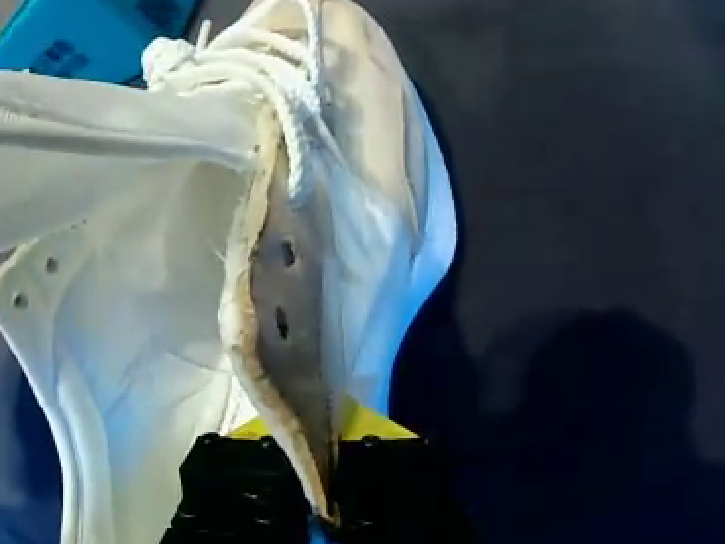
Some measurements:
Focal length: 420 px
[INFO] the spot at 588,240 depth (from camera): 15 cm.
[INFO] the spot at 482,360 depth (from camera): 15 cm.
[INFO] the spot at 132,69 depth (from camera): 32 cm.
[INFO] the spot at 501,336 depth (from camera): 15 cm.
